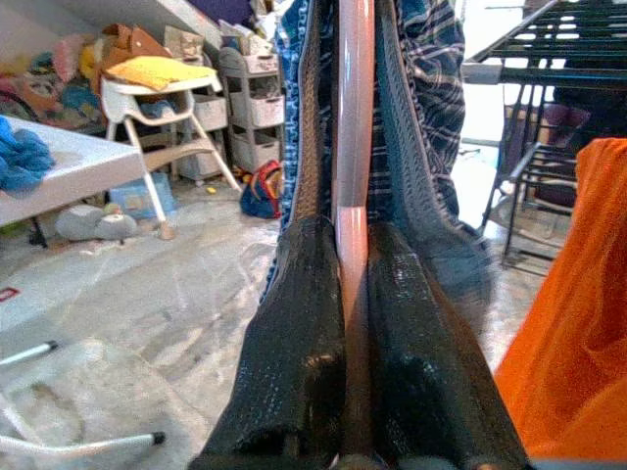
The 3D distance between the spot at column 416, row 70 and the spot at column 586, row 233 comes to 432 millimetres.
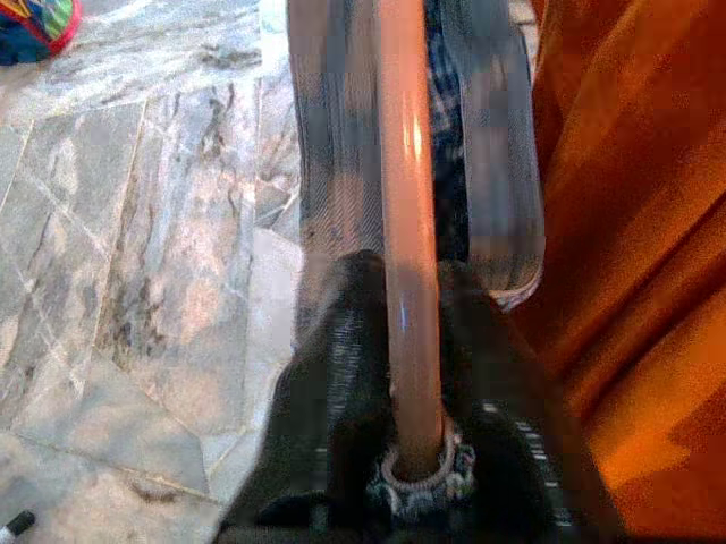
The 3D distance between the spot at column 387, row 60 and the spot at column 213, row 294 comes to 888 millimetres.
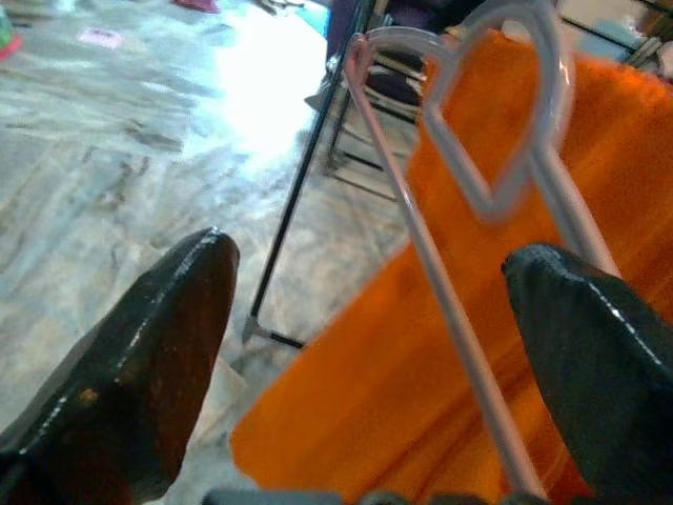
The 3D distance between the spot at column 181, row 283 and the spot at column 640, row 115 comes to 198 millimetres.
